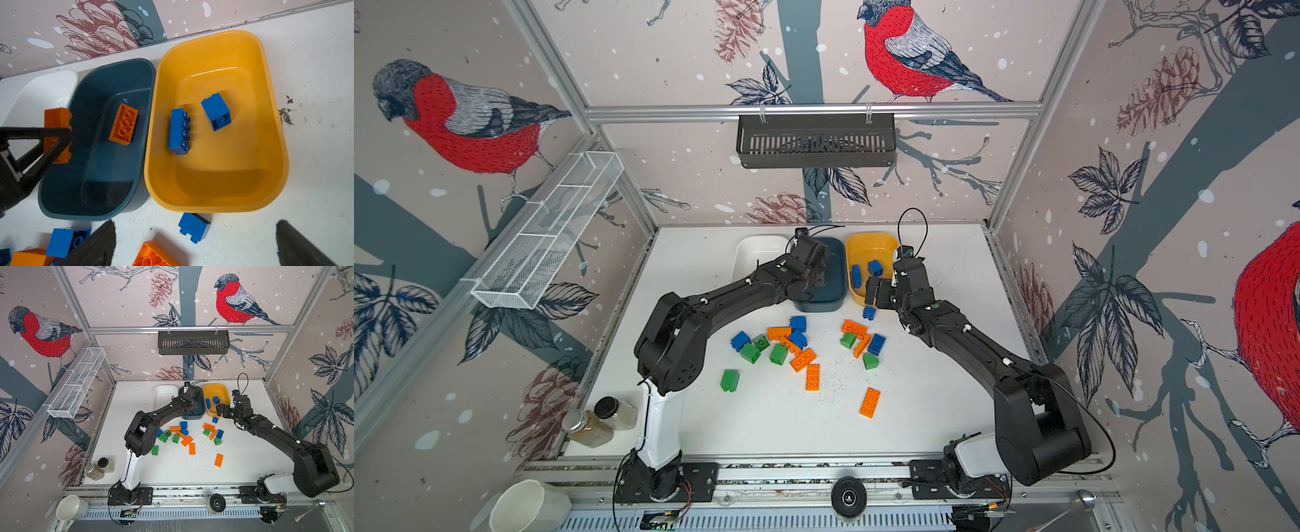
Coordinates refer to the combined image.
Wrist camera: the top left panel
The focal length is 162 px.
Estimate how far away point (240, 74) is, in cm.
29.1
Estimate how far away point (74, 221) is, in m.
0.271
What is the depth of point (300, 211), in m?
0.198
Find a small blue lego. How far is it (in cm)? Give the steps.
Pixel: (195, 227)
Edge pixels: (181, 218), (205, 234)
Span in the image = √((205 − 181)² + (234 − 218)²) = 29 px
Real span ≈ 3.4 cm
Depth = focal length × real span ÷ span in the image = 162 × 3.4 ÷ 29 = 19.0 cm
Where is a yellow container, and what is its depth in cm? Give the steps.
Pixel: (217, 189)
Edge pixels: (214, 34), (217, 212)
Span in the image = √((217 − 214)² + (212 − 34)²) = 178 px
Real span ≈ 24.4 cm
Depth = focal length × real span ÷ span in the image = 162 × 24.4 ÷ 178 = 22.2 cm
